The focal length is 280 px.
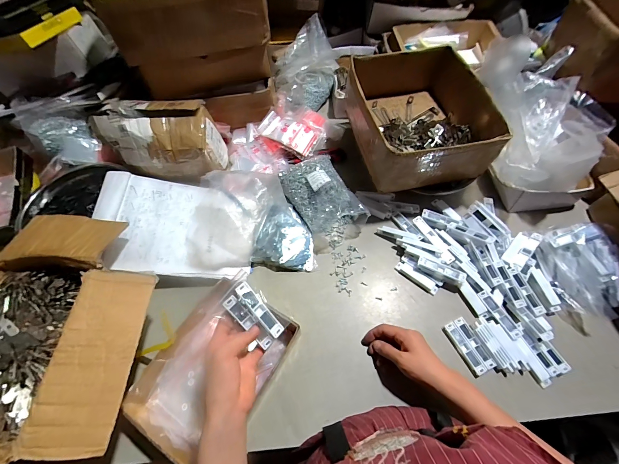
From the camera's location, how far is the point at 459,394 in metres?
0.407

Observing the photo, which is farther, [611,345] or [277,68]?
[277,68]

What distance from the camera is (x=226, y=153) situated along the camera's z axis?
699 mm

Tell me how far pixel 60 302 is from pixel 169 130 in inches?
14.63

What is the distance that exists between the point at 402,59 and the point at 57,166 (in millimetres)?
832

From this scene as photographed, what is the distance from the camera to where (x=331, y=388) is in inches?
19.71

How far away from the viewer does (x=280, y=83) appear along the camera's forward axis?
81.2 cm

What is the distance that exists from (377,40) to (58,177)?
93.9 cm

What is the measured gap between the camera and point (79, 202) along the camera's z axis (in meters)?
0.608

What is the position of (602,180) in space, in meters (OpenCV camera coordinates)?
(0.550, -0.097, 0.530)

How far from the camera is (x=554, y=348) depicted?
0.502 metres

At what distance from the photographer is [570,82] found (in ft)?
1.916

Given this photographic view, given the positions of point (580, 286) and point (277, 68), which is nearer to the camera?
point (580, 286)

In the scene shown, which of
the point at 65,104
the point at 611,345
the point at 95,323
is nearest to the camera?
the point at 95,323

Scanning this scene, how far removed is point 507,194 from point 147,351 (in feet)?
2.722

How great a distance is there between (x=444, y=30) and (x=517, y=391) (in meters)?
0.935

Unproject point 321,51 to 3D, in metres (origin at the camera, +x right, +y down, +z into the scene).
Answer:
(0.034, -0.492, 0.770)

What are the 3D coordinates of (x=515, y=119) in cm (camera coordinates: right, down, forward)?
(39.0, -21.3, 53.5)

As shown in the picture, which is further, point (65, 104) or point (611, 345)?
point (65, 104)

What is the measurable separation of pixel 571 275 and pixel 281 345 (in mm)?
565

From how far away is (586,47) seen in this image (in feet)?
1.920

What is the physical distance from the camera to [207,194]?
2.107 feet

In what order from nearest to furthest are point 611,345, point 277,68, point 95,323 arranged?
point 95,323 < point 611,345 < point 277,68
